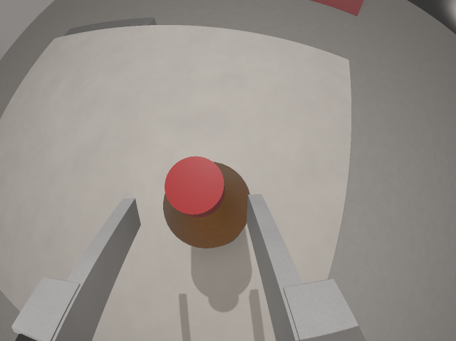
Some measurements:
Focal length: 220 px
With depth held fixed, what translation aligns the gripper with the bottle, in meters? Right 0.006 metres, up 0.016 metres.
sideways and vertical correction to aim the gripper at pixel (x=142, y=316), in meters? Left 0.082 metres, down 0.194 metres.
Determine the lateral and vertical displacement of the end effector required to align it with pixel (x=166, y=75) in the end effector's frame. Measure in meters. Left 0.066 metres, up 0.105 metres.
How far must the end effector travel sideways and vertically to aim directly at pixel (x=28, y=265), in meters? Left 0.321 metres, down 0.176 metres.
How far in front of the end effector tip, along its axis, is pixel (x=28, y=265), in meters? 0.091 metres.
